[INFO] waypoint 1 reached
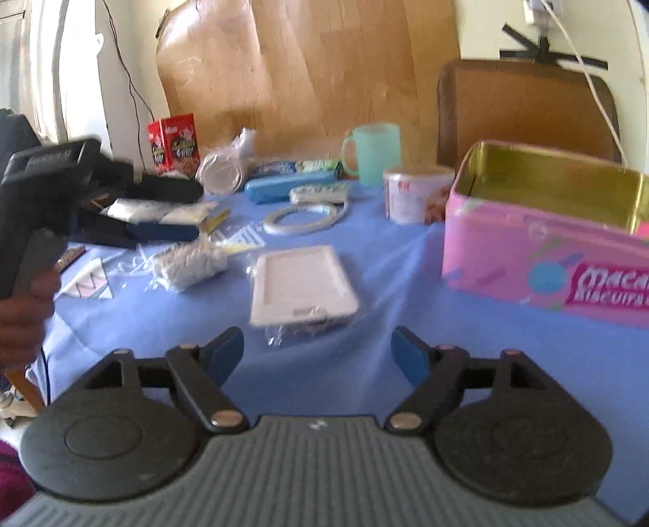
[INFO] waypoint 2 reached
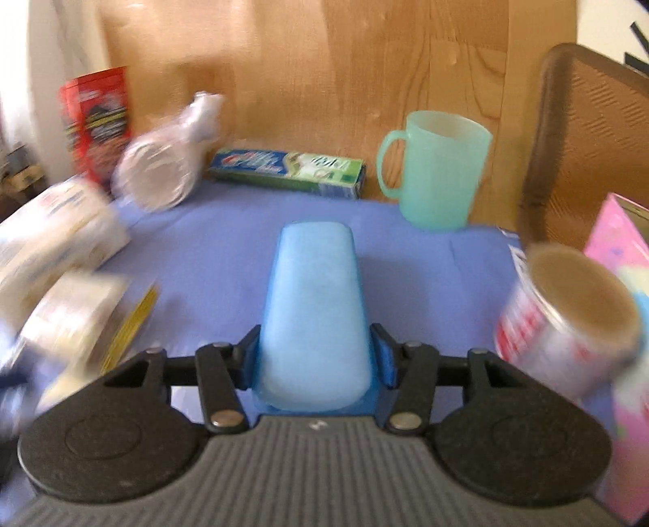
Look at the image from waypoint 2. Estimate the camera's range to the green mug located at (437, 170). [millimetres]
233

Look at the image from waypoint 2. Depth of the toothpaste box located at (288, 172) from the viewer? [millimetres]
321

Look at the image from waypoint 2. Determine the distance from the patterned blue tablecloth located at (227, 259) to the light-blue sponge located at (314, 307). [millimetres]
118

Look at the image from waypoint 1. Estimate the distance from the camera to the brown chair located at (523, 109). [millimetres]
353

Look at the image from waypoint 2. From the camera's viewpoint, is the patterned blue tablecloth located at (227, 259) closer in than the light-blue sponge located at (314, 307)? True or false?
false

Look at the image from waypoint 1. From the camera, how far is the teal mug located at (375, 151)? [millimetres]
442

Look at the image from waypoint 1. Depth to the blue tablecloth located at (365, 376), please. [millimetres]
140

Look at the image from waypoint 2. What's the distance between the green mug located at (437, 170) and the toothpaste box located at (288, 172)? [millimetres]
160

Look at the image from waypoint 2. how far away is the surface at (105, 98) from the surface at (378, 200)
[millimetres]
364

